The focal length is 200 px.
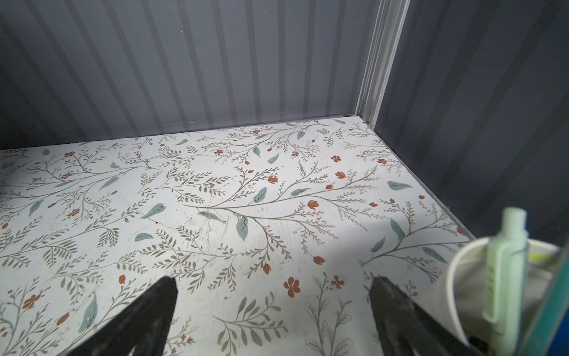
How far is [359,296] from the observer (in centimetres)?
19.2

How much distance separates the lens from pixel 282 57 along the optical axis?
1.304 feet

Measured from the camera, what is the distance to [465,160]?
0.282 m

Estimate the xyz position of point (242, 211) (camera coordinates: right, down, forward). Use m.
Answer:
(-0.045, 0.046, 0.271)

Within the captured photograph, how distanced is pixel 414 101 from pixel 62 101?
2.237 ft

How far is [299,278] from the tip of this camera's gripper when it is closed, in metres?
0.124

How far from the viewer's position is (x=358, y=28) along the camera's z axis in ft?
1.256

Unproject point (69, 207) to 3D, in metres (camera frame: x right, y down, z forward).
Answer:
(-0.297, 0.045, 0.287)

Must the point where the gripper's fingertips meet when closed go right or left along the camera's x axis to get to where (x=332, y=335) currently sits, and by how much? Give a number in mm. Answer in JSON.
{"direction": "right", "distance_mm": 48}

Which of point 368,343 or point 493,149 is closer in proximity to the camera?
point 368,343

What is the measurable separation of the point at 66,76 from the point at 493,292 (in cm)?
62.0

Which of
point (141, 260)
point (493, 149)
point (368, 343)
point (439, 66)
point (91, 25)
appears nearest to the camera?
point (368, 343)

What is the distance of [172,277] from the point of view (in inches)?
8.32

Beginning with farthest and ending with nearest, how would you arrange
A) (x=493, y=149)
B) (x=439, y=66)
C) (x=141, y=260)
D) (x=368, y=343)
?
(x=439, y=66) > (x=493, y=149) > (x=141, y=260) > (x=368, y=343)

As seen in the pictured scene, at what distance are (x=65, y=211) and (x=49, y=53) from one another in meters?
0.278

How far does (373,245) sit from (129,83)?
49.8cm

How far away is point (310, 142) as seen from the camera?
38.6 centimetres

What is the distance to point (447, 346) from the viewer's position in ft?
0.202

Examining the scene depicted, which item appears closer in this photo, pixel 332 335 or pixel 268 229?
pixel 332 335

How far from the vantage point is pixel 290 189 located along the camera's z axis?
298mm

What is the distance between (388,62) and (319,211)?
0.344m

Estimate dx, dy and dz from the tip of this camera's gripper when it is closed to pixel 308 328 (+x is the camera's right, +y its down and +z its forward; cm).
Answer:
(2.8, 7.6, 8.0)

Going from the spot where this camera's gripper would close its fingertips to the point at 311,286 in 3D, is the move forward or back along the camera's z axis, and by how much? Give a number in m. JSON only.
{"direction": "forward", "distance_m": 0.104}

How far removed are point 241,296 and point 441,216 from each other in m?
0.260

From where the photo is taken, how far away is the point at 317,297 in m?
0.192

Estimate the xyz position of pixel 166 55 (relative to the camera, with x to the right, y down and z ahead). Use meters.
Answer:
(-0.204, -0.207, 0.373)

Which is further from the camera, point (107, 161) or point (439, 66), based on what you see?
point (107, 161)
